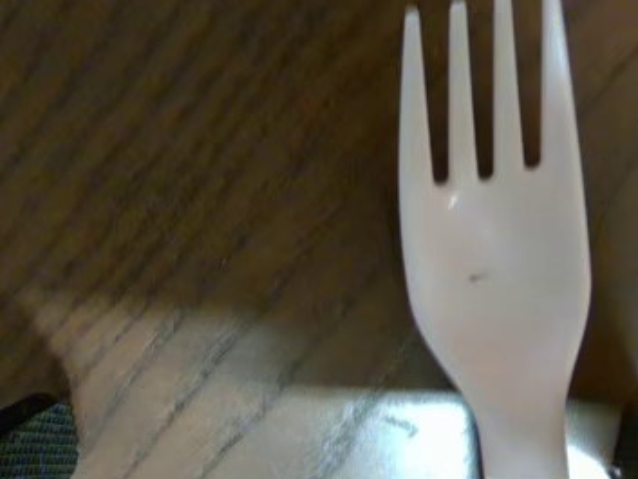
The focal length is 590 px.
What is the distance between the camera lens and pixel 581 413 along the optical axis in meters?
0.090

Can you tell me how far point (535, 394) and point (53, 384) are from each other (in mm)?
75

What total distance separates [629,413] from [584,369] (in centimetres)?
1.1

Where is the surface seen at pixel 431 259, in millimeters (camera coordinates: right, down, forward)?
(15, 3, 79)

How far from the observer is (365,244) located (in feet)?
0.276

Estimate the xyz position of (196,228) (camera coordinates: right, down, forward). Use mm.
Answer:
(-18, -2, 85)

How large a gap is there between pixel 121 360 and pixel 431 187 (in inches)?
2.16

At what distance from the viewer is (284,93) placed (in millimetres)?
78

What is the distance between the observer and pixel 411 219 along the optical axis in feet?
0.255

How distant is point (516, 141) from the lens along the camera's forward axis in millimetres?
75

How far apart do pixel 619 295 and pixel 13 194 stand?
0.292ft

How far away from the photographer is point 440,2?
7.3cm

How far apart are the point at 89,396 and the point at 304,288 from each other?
40 mm

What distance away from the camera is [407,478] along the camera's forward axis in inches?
3.78

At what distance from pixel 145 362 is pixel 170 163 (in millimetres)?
32

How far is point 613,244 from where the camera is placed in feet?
0.267

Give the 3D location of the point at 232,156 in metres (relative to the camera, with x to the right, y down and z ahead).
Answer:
(-0.012, -0.011, 0.081)

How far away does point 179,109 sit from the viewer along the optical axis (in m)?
0.080
